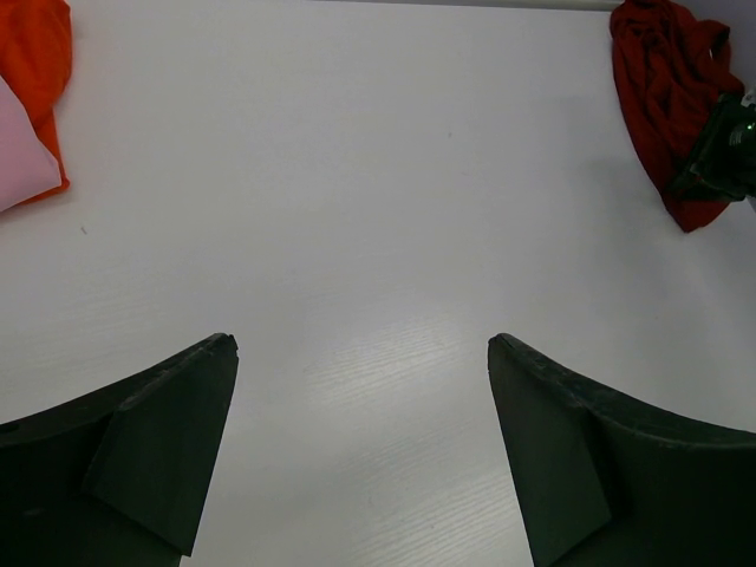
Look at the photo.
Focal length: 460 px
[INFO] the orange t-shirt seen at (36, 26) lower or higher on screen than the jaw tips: higher
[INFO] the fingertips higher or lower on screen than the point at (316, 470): higher
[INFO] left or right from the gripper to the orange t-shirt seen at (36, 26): left
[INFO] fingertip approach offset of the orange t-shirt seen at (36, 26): 31.7 cm
